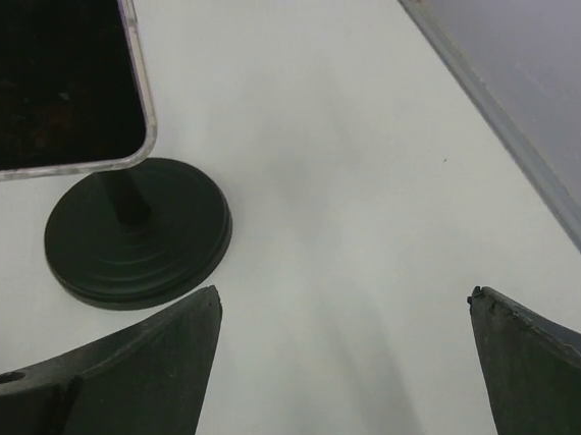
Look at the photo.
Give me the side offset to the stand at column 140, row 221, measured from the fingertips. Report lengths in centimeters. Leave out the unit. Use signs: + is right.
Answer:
-13.0
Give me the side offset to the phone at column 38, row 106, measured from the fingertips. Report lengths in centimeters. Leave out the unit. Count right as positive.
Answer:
-9.5
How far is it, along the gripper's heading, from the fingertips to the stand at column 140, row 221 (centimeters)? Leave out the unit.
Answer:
10.4
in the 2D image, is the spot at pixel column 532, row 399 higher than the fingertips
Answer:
no
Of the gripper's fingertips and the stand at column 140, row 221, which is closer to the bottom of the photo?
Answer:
the gripper's fingertips
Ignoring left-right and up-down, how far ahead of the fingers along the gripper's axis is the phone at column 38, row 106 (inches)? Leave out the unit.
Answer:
1.5
